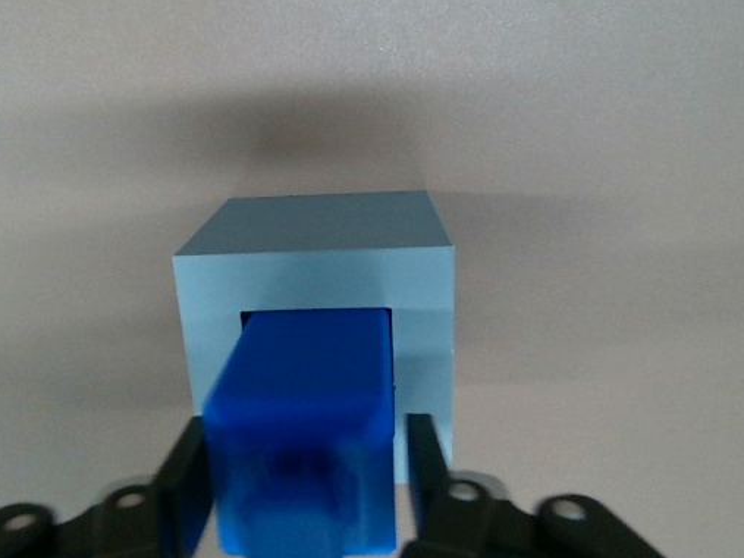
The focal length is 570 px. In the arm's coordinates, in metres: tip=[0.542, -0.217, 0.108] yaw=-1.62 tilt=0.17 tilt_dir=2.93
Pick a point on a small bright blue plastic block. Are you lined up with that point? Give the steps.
Small bright blue plastic block: pixel (301, 401)
Spot straight below the gripper: (315, 427)
Offset right in the image: about -0.001 m
Offset up in the image: about 0.021 m
Image right, in the arm's axes = (cos(yaw), sin(yaw)) = (cos(-1.62), sin(-1.62)) = (-0.049, -0.999)
Image up, in the arm's axes = (-sin(yaw), cos(yaw)) = (0.999, -0.049)
Move = offset right * image right + offset up * image up = -0.001 * (-0.049, -0.999) + 0.021 * (0.999, -0.049) = (0.021, 0.000) m
Target = tip + move = (0.542, -0.217) + (0.021, 0.000) = (0.563, -0.217) m
Distance to move = sqrt(0.021^2 + 0.000^2) = 0.021 m
Lined up (within 0.02 m)? 0.021 >= 0.02, so no
